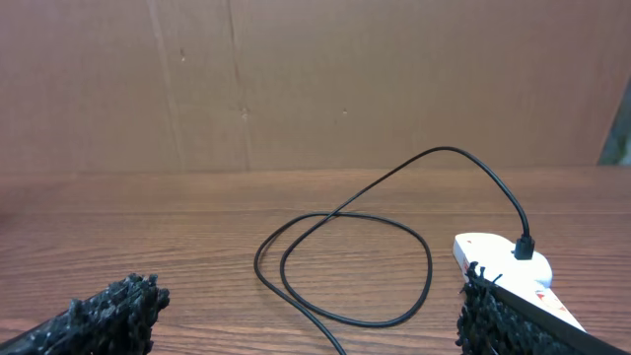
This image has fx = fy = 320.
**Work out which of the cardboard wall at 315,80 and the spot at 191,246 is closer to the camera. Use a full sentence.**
The nearer to the camera, of the cardboard wall at 315,80 and the spot at 191,246, is the spot at 191,246.

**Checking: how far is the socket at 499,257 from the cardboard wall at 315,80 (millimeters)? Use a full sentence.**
In the real scene, the socket at 499,257 and the cardboard wall at 315,80 are separated by 412 mm, point to point.

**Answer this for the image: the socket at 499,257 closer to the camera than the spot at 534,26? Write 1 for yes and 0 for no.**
1

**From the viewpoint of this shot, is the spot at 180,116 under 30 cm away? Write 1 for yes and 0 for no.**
0

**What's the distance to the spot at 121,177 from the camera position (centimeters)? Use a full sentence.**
In this image, the depth of the spot at 121,177 is roughly 66.6 cm.

